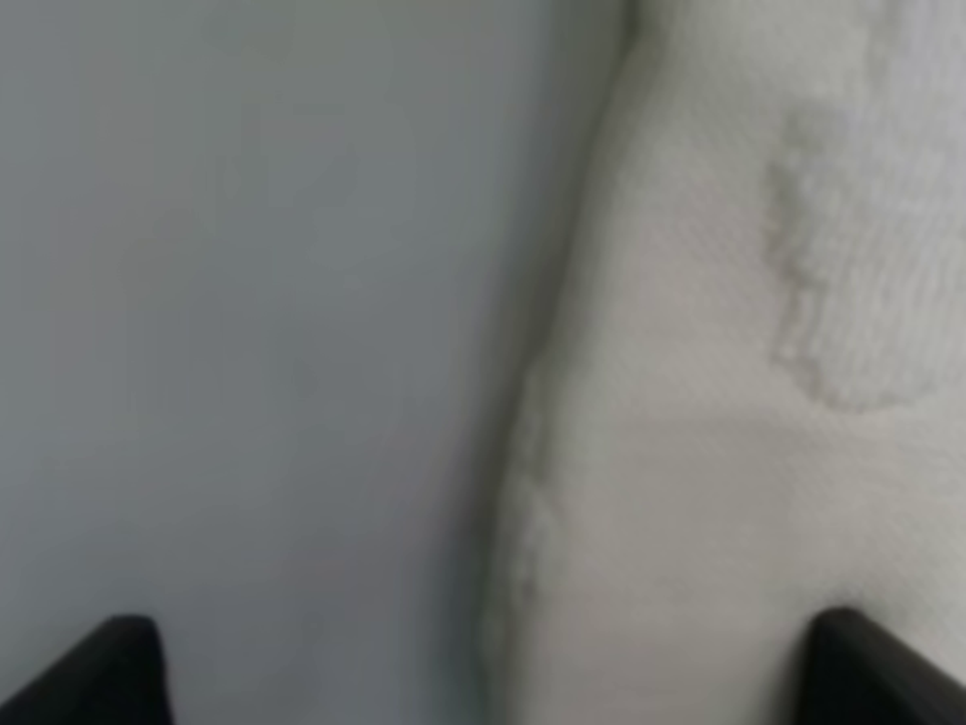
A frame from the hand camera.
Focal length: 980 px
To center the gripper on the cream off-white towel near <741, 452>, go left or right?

right

